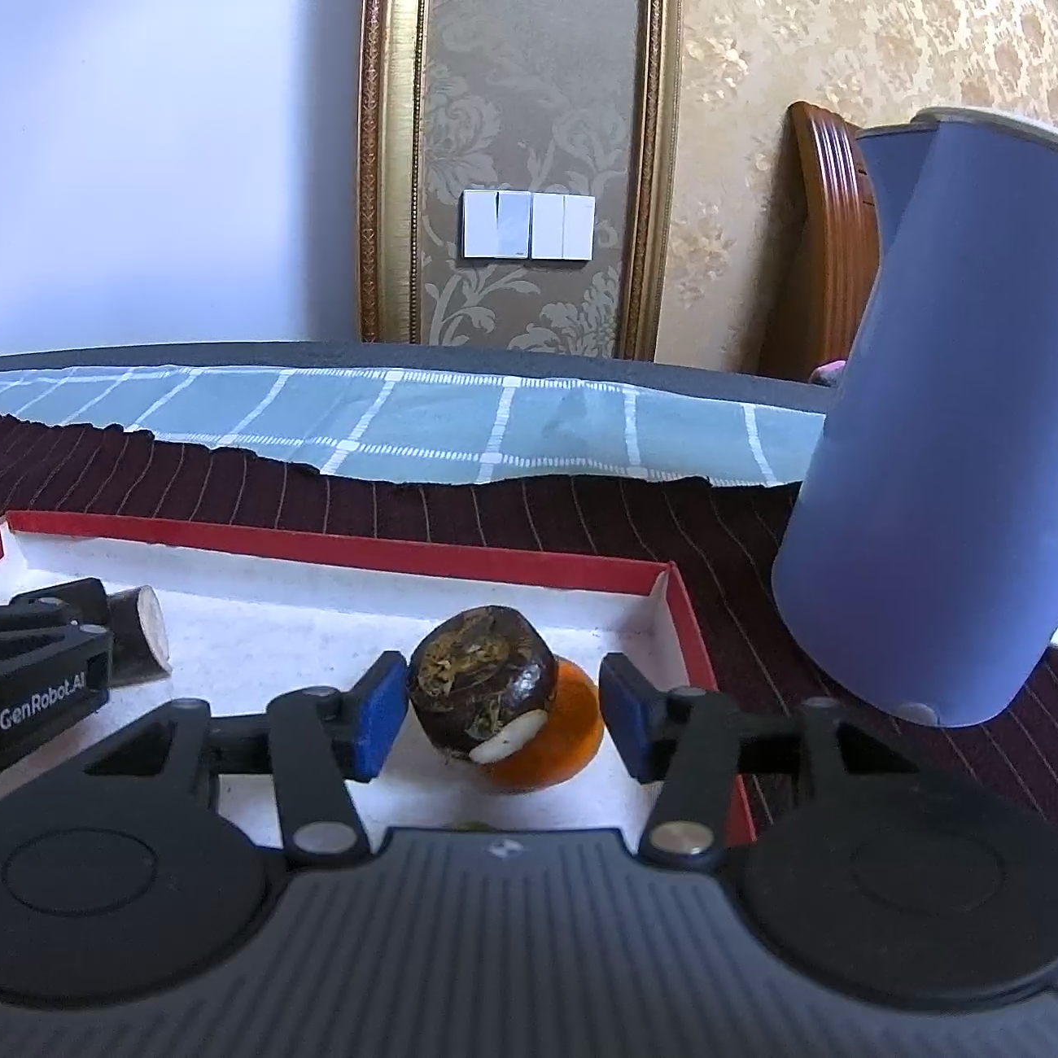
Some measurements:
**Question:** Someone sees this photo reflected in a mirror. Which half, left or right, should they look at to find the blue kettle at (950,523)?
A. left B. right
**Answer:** A.

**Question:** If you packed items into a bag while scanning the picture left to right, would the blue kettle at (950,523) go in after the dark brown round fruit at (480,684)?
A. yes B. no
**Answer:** A.

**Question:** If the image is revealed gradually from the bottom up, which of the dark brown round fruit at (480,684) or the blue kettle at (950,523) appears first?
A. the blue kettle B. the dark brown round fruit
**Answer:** B.

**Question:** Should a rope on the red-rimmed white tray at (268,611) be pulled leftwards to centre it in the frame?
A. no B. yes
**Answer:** A.

